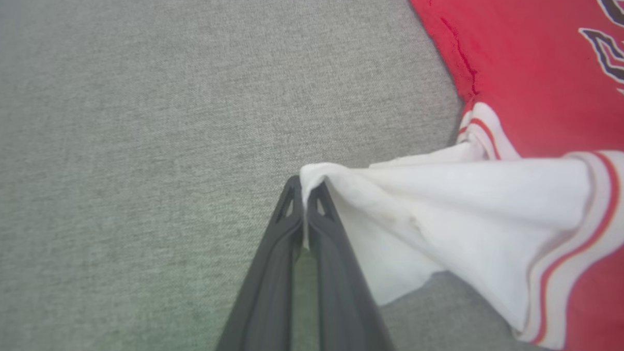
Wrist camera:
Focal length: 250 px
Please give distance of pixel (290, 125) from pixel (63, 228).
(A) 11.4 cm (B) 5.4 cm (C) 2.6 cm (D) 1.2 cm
A
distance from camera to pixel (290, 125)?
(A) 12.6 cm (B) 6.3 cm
A
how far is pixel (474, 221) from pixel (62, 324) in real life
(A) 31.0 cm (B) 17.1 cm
B
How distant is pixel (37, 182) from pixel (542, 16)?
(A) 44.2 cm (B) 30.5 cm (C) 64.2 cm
B
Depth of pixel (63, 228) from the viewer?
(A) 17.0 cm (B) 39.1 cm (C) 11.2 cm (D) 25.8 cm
C
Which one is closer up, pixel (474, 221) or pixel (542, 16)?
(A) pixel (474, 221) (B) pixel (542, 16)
A
